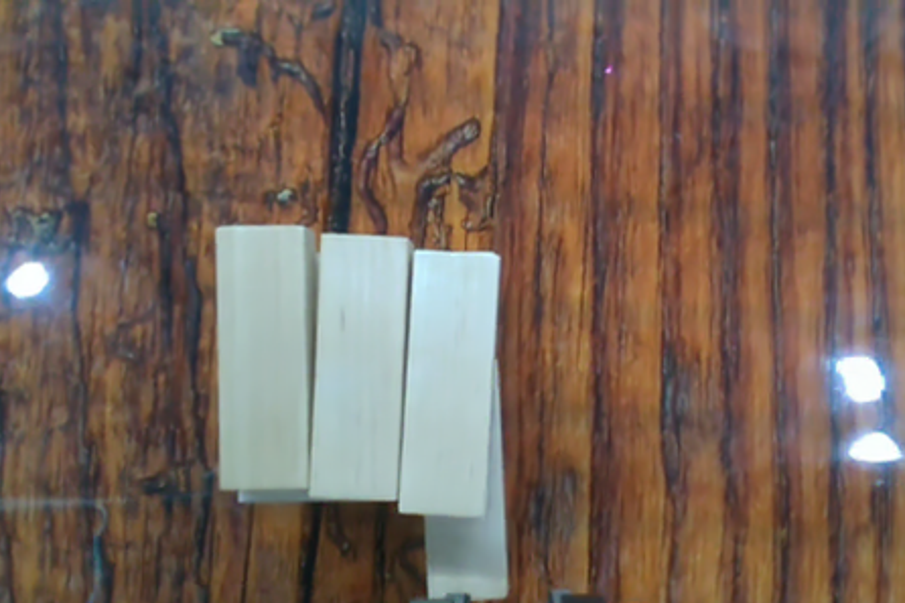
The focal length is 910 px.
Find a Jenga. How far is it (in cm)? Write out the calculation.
Position in the image: (358, 366)
Endpoints: (353, 500), (365, 236)
Span in the image = sqrt((365 - 353)**2 + (500 - 236)**2) = 264 px
True span ~ 7.4 cm
Distance from the camera = focal length * true span / span in the image = 910 * 7.4 / 264 = 25.5 cm
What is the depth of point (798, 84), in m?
0.348
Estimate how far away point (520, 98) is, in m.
0.348
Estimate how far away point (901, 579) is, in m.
0.344
